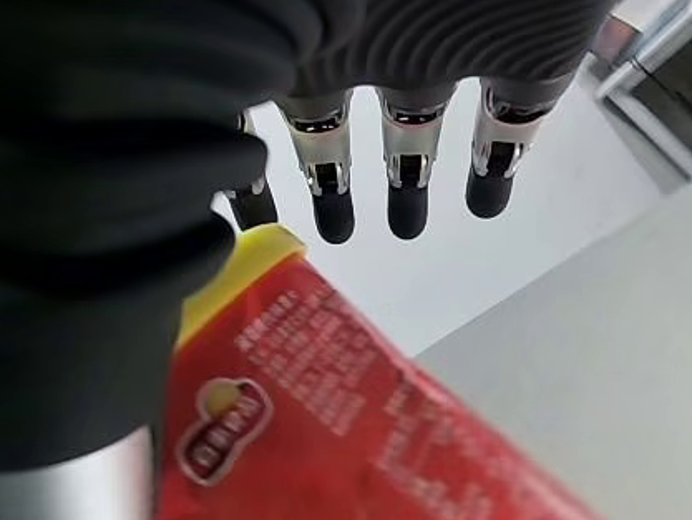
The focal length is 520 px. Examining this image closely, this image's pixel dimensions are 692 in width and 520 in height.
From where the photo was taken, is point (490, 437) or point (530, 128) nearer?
point (490, 437)

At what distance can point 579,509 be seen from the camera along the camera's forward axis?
0.093 meters

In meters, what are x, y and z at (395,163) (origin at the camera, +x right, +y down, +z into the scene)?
(0.015, -0.029, 0.160)

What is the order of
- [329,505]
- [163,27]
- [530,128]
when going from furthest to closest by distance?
[530,128] → [329,505] → [163,27]

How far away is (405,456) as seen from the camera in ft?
0.302

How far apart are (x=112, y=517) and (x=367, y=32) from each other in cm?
6.9

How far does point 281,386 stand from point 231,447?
0.014 meters

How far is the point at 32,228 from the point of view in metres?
0.048

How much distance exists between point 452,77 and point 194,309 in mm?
61

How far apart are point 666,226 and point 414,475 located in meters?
0.463

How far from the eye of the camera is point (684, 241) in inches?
16.37

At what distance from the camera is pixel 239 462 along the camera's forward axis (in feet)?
0.299

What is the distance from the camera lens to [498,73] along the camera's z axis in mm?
86

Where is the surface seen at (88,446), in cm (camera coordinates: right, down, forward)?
(-2.9, 2.1, 5.9)

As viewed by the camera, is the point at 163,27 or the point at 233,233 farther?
the point at 233,233

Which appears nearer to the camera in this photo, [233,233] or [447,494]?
[233,233]

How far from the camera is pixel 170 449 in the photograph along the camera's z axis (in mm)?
92

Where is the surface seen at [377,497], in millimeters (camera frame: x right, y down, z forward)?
(6, 42, 89)

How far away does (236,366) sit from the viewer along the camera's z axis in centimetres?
9.7

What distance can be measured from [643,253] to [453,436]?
441mm

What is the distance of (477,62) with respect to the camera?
8.1 cm

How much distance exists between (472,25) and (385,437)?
6.7 centimetres

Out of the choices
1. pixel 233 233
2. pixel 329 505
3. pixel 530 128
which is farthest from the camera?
pixel 530 128
